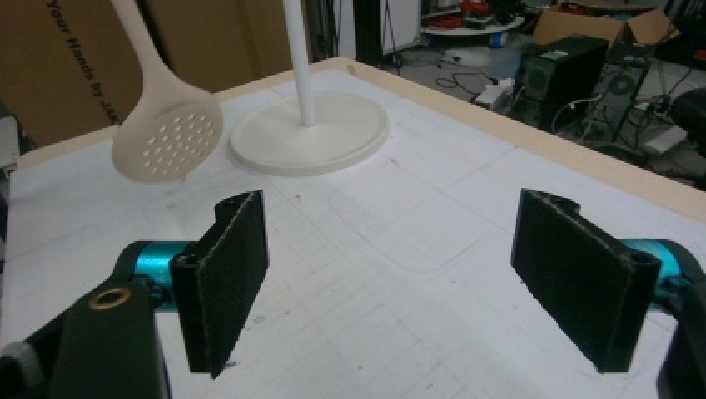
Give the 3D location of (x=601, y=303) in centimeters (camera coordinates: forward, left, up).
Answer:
(6.9, -4.8, -2.0)

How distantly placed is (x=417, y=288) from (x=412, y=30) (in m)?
2.816

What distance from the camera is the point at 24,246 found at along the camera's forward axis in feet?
1.150

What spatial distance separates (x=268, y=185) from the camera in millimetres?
401

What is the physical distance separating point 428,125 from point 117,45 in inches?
65.84

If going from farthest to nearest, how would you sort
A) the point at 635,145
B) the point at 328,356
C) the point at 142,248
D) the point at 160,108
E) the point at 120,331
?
the point at 635,145, the point at 160,108, the point at 328,356, the point at 142,248, the point at 120,331

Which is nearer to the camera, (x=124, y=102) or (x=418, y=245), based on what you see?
(x=418, y=245)

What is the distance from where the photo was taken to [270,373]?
0.773 ft

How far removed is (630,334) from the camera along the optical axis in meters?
0.067

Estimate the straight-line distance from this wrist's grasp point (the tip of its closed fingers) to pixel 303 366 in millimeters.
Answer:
168

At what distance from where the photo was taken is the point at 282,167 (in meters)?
0.411

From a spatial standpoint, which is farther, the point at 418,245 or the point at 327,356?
the point at 418,245

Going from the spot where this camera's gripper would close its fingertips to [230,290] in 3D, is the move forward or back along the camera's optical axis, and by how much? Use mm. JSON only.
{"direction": "back", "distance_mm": 34}

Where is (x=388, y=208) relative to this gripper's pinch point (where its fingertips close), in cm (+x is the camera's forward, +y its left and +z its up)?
(24.4, -2.7, -0.3)

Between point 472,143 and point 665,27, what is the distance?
261.8cm

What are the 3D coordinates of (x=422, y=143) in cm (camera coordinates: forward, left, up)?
(44.8, -8.6, 6.8)

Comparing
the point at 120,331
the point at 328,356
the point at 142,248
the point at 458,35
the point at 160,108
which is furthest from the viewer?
the point at 458,35

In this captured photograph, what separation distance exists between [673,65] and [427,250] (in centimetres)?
277.5

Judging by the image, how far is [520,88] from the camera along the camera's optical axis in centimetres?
168.3

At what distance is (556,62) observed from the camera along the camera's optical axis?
148.9 cm

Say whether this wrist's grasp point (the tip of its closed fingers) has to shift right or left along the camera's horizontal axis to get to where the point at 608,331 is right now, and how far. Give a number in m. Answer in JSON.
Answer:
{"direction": "right", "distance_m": 0.040}

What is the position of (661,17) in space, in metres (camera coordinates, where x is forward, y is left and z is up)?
(2.164, -1.857, 1.093)

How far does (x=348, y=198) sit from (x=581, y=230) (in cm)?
30.3

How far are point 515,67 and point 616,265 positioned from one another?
292.2cm

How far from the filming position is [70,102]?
5.221 feet

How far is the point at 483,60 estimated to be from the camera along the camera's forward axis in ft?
8.990

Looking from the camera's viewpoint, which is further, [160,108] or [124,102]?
[124,102]
